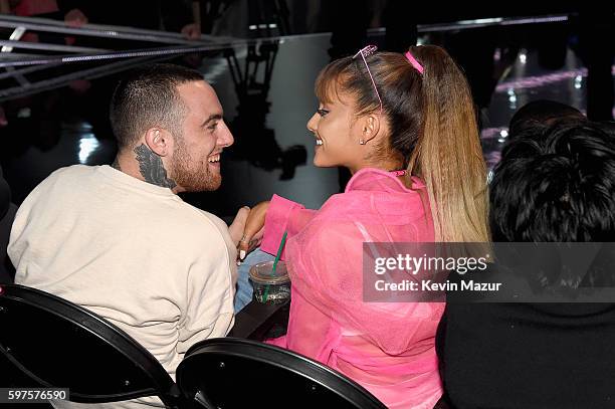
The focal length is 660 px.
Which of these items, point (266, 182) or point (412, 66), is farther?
point (266, 182)

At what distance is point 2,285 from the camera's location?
1106 mm

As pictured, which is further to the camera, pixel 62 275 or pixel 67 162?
pixel 67 162

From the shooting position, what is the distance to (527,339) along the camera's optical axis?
0.95 meters

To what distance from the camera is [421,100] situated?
1.35m

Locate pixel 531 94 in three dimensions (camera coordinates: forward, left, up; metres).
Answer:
(4.41, -1.50, 0.73)

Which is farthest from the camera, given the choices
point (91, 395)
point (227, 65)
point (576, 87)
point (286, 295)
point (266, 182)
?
point (227, 65)

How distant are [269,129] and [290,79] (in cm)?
131

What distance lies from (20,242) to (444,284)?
2.82 ft

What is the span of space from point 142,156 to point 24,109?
3684 mm

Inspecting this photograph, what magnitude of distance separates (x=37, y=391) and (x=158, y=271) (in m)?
0.39

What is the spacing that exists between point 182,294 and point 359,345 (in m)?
0.39

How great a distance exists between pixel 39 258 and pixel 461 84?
2.98ft

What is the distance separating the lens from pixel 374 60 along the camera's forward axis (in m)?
1.36

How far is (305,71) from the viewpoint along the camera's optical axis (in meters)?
5.50

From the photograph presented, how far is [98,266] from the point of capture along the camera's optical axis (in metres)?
1.21

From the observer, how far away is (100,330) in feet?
3.46

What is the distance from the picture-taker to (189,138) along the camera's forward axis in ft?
4.81

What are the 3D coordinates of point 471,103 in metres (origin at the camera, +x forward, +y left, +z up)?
(1.36, -0.34, 0.21)

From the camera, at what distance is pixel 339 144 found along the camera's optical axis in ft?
4.66

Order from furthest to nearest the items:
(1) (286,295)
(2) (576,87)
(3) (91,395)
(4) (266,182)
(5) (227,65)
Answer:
(5) (227,65), (2) (576,87), (4) (266,182), (1) (286,295), (3) (91,395)

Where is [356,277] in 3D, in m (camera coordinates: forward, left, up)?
(1.27, -0.09, -0.14)

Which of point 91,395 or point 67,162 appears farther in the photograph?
point 67,162
